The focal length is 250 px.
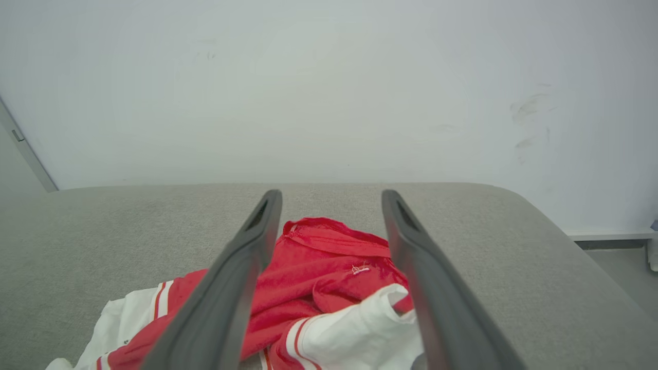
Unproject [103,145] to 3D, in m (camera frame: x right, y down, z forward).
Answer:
(-0.634, -0.106, 0.690)

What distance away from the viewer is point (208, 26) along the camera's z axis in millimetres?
533

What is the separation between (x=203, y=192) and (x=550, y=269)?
57.7 cm

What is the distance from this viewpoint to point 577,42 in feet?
1.66

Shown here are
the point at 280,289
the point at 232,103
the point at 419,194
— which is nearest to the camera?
the point at 280,289

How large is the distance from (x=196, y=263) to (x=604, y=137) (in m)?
0.94

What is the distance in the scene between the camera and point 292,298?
0.24 meters

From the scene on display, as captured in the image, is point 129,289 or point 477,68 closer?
point 129,289

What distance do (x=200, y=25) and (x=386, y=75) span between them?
0.42 metres

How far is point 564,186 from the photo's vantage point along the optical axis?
26.21 inches

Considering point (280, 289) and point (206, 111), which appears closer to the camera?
point (280, 289)

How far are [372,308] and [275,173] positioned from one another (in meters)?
0.57

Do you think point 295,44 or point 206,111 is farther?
point 206,111

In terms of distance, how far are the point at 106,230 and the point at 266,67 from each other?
43.9 centimetres

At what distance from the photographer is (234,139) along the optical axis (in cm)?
65.3

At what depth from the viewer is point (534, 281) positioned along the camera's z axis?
0.951 ft

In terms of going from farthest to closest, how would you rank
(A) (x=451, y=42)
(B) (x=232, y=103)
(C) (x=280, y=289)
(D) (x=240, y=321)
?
(B) (x=232, y=103)
(A) (x=451, y=42)
(C) (x=280, y=289)
(D) (x=240, y=321)

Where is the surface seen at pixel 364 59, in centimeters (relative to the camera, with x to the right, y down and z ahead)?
(8.1, -26.9, 54.7)

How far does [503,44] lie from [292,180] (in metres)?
0.58

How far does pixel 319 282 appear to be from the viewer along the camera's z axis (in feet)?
0.82

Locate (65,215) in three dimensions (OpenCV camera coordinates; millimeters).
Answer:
(-499, 62, 454)

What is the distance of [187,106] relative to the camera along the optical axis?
0.62 m

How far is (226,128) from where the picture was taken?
0.64 metres
